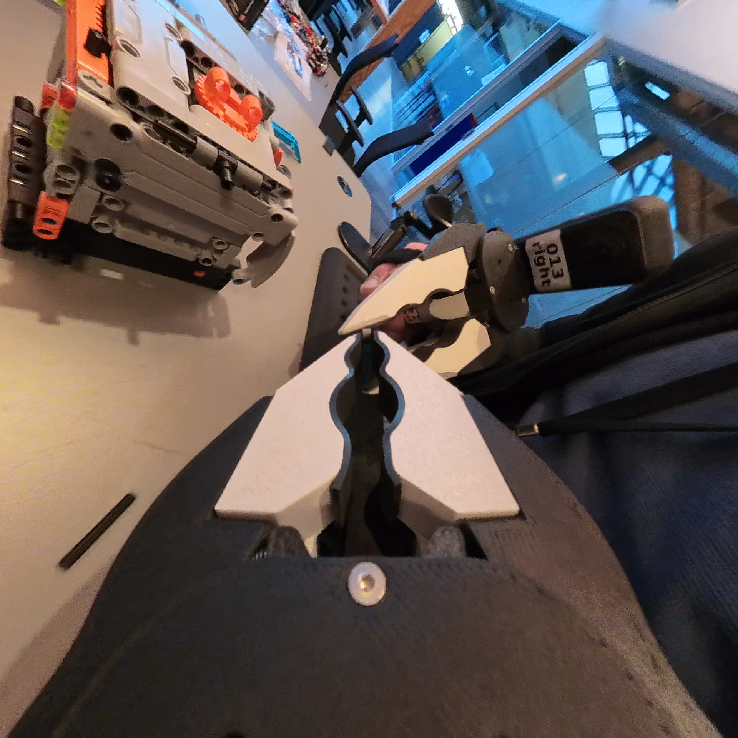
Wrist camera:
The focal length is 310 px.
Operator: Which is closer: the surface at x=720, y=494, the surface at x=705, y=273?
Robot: surface at x=720, y=494
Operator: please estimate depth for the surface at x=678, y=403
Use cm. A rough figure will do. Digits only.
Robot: 22
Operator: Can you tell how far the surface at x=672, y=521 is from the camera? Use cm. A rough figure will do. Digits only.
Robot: 18
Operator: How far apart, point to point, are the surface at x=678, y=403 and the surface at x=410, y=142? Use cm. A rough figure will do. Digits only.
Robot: 218
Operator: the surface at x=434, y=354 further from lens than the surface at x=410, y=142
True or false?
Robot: false
